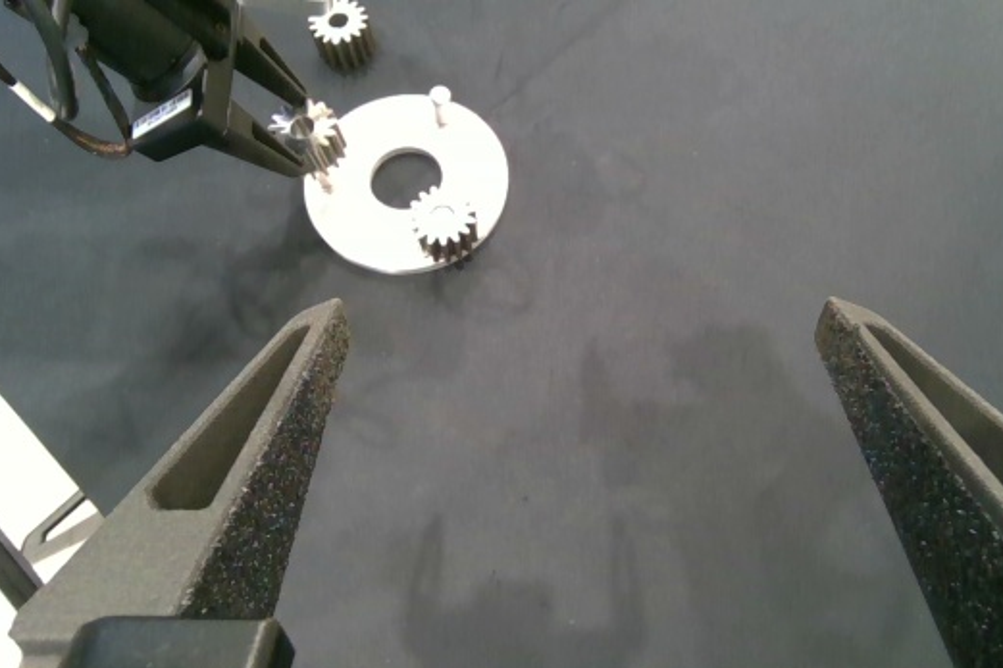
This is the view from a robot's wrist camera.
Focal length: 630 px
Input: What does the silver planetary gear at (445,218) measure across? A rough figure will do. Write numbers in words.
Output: thirty-eight millimetres
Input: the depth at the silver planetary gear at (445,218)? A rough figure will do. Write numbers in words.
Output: three hundred ninety-three millimetres
